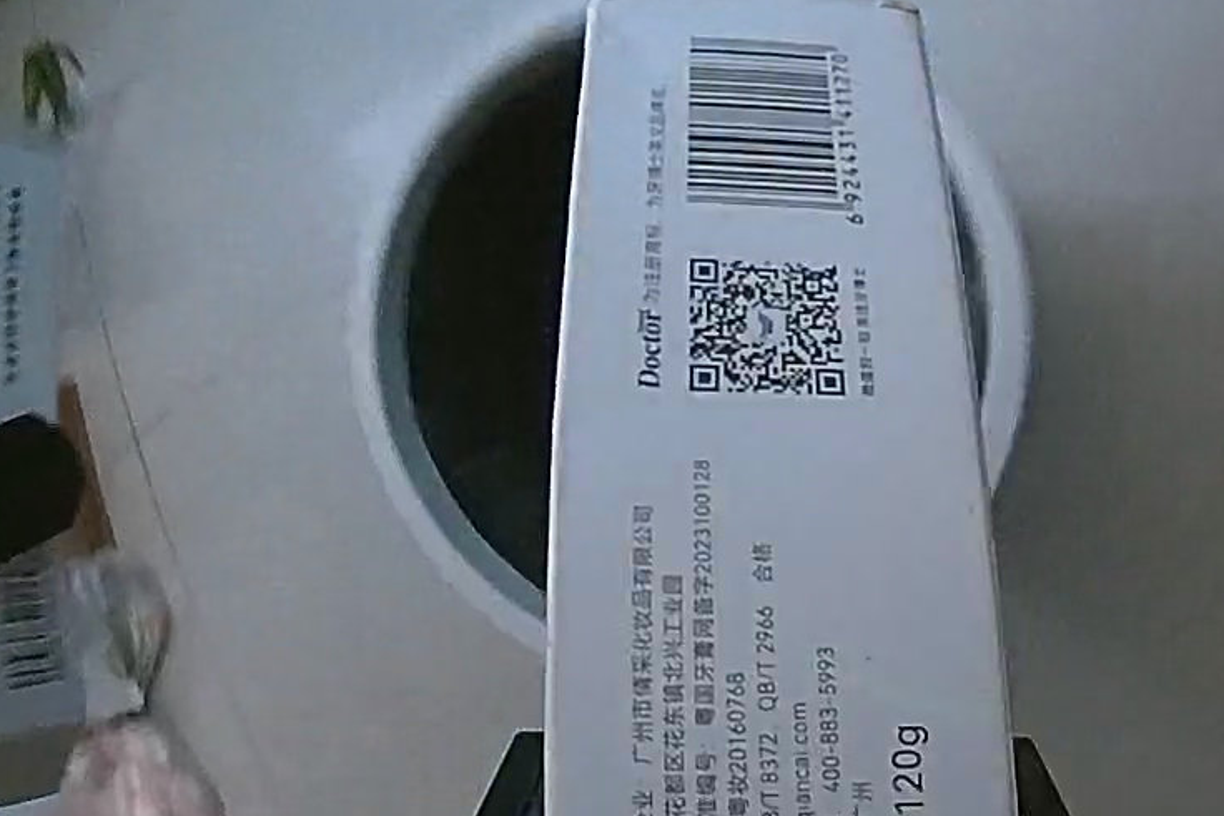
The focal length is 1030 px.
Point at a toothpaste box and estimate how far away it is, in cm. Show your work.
Position in the image: (779, 619)
Edges: (546, 762), (1012, 750)
Size in pixels = sqrt((1012 - 546)^2 + (762 - 750)^2) = 466 px
Physical size: about 4.6 cm
Distance from the camera = focal length * physical size / size in pixels = 1030 * 4.6 / 466 = 10.2 cm
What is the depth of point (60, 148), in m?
0.780
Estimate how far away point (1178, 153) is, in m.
0.498
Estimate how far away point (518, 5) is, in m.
0.606
